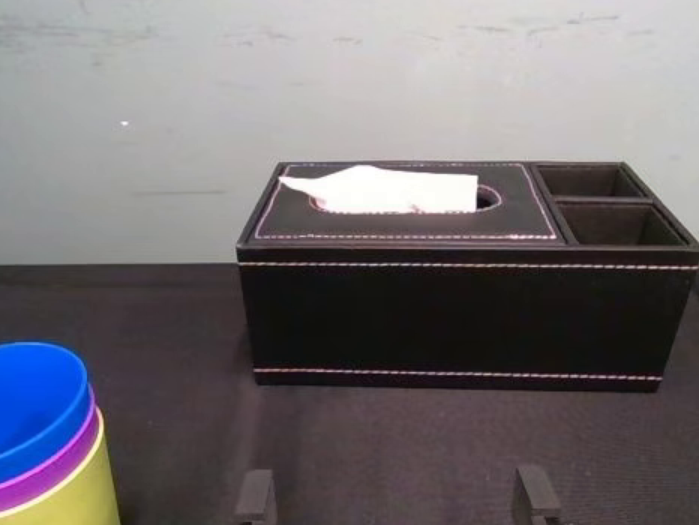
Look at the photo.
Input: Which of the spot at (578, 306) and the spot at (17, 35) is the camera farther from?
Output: spot at (17, 35)
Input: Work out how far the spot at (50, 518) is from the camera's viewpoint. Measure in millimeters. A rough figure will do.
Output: 193
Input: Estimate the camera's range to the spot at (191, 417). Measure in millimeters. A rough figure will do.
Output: 336
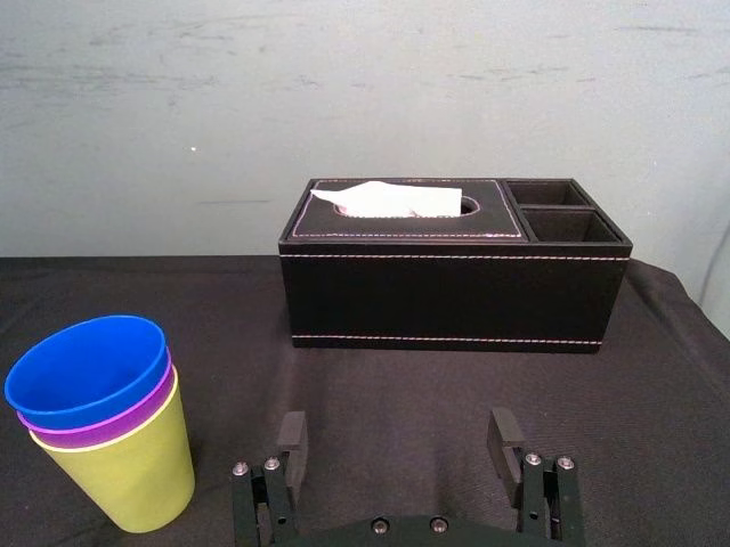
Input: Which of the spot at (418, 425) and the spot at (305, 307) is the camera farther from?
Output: spot at (305, 307)
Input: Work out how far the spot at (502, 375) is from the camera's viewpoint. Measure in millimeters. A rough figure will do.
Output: 329
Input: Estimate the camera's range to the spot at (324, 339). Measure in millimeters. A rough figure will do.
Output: 354
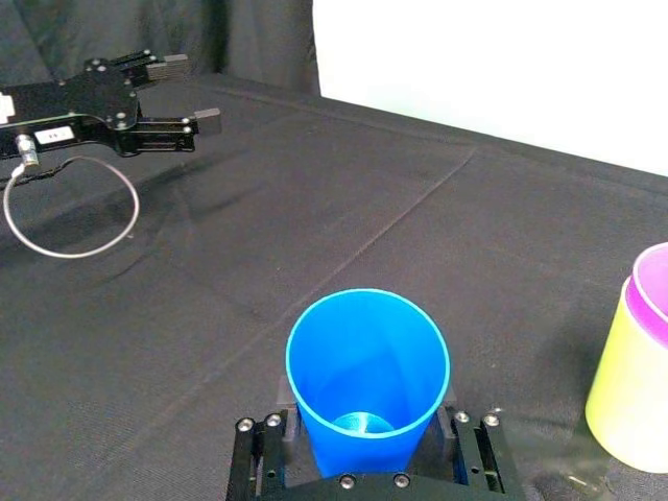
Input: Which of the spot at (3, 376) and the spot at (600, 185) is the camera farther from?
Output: spot at (600, 185)
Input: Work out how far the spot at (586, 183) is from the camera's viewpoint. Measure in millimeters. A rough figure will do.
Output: 379
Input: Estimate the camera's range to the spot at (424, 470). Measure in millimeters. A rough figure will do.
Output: 193
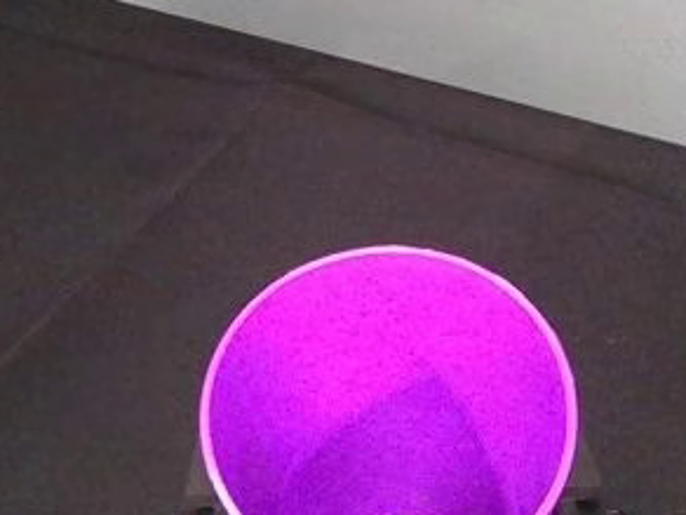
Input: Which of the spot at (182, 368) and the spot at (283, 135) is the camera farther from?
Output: spot at (283, 135)
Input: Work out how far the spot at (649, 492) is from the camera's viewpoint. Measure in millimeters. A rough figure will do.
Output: 305
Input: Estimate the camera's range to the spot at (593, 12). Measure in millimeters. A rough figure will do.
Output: 696
